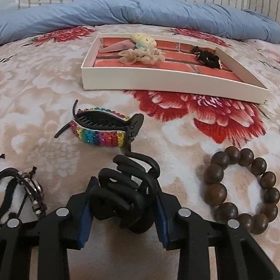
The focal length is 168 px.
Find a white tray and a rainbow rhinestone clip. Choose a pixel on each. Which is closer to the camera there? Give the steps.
White tray: pixel (173, 86), depth ~ 22.0 cm
Rainbow rhinestone clip: pixel (98, 129), depth ~ 15.3 cm
Comparison: 15.3 < 22.0
Closer to the camera: rainbow rhinestone clip
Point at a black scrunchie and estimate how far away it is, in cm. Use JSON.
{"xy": [208, 55], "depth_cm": 32.9}
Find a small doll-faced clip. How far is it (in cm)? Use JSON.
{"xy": [143, 39], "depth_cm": 31.8}
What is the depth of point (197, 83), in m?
0.214
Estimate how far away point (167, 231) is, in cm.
6.6
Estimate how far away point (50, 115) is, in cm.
19.0
